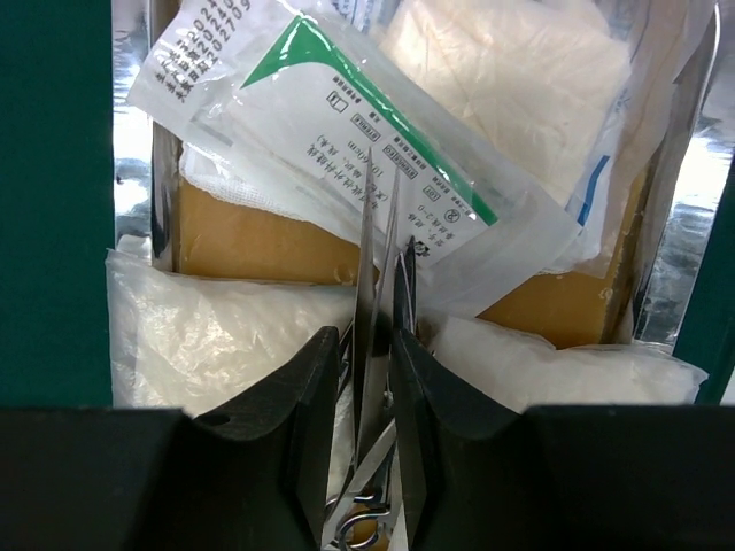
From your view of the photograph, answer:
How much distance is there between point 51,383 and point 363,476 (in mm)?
131

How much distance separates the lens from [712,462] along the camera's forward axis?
1.21 inches

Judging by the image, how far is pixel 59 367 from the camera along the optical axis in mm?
179

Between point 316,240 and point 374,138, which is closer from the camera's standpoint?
point 374,138

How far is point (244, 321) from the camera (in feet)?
0.516

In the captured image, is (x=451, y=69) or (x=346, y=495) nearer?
(x=451, y=69)

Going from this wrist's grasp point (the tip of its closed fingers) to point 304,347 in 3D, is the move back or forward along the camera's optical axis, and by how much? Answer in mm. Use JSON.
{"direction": "back", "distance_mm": 26}

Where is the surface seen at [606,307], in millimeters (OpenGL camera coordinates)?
(83, -11, -154)

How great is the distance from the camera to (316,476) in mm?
97

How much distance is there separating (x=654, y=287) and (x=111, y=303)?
179 millimetres

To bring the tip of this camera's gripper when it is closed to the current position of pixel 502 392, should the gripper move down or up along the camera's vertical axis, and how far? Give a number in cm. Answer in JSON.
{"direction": "down", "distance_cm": 1.9}

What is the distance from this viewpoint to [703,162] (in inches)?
5.25

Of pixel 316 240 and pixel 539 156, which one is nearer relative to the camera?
pixel 539 156

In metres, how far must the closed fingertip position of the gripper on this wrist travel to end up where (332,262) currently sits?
0.026

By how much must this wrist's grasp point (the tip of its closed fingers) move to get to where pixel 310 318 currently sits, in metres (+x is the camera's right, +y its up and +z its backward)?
(-0.016, 0.003, -0.007)

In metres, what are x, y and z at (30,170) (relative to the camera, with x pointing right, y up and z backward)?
(-0.120, 0.037, -0.161)

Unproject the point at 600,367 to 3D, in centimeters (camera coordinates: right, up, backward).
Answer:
(7.4, -3.0, -14.2)

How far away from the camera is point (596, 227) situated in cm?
13.7

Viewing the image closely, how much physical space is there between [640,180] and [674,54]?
35 mm

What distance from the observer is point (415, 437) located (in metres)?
0.067

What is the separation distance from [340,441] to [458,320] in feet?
0.214

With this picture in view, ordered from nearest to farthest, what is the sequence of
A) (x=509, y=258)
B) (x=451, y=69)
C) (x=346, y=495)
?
(x=451, y=69)
(x=509, y=258)
(x=346, y=495)

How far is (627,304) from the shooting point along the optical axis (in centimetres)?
15.2

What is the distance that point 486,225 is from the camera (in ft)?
0.452

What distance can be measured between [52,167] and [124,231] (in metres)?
0.041

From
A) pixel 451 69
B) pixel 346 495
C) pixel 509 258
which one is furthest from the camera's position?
pixel 346 495
